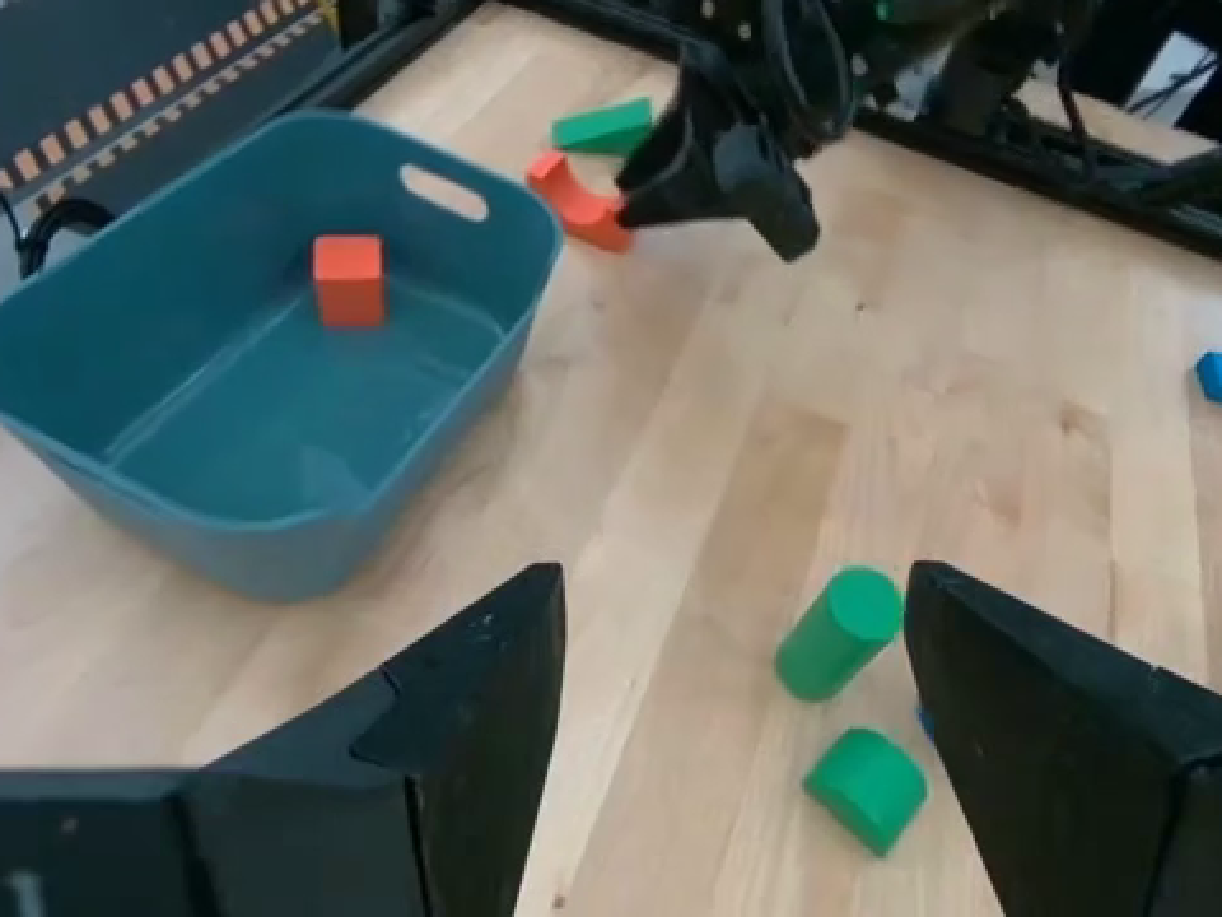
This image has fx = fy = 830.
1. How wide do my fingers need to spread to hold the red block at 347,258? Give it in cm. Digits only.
3.0
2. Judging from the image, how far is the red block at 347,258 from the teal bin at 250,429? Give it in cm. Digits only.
9.1
